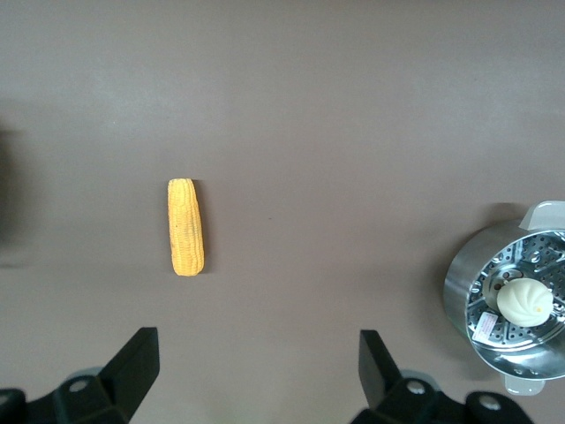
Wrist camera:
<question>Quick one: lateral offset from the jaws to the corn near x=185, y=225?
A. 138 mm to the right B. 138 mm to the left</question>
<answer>B.</answer>
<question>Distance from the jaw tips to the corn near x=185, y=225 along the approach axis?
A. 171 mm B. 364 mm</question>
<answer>B.</answer>
